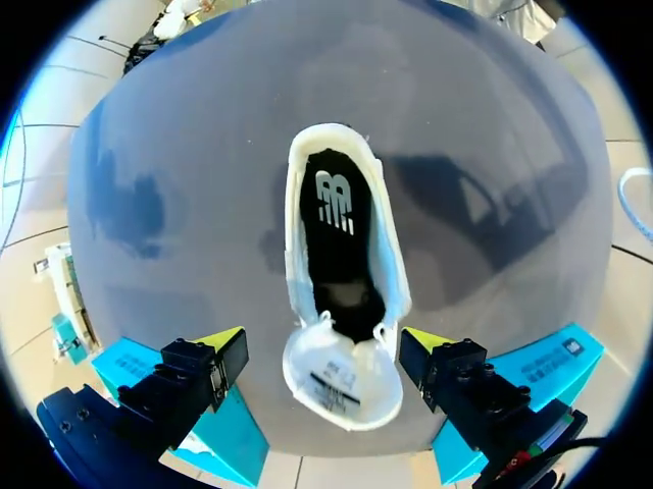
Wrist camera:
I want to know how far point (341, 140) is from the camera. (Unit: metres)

0.111 m

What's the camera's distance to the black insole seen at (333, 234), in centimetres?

19.3 cm

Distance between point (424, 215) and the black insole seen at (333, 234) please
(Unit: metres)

0.109 m

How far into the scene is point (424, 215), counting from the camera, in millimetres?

219 mm

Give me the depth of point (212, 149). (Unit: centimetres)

22.4 cm

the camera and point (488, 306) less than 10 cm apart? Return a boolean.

false

